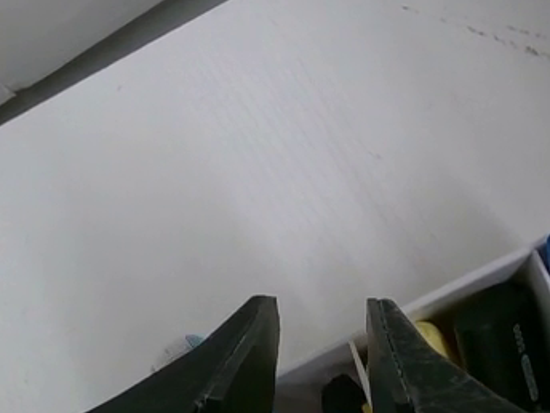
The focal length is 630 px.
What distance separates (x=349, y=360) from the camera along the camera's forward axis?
17.7 centimetres

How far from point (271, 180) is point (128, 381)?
0.361ft

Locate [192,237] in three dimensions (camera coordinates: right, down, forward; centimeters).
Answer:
(-3.7, 1.5, 29.5)

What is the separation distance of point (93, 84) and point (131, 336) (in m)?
0.14

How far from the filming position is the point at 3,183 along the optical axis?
13.08 inches

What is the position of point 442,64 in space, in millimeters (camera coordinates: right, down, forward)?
(82, -69, 302)

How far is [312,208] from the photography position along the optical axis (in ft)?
0.94

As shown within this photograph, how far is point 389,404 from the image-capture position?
8.3cm

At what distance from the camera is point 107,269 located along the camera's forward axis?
0.30m

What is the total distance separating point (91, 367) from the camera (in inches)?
11.09

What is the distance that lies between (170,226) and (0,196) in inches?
3.69

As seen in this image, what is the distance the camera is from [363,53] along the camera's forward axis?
1.033ft

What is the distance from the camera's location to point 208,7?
1.386 ft

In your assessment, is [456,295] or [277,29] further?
[277,29]

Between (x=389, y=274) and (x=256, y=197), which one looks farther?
(x=256, y=197)

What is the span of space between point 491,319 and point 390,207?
0.439 ft

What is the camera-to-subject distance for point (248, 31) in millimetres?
336

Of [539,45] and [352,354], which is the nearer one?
[352,354]

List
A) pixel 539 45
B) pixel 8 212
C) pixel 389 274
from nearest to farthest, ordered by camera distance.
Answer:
pixel 389 274 → pixel 539 45 → pixel 8 212

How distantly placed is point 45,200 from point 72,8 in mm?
134

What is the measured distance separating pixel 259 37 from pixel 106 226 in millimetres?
124

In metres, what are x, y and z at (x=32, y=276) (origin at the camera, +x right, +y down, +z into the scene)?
(-0.113, 0.033, 0.307)

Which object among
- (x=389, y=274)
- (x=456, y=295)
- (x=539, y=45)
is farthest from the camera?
(x=539, y=45)
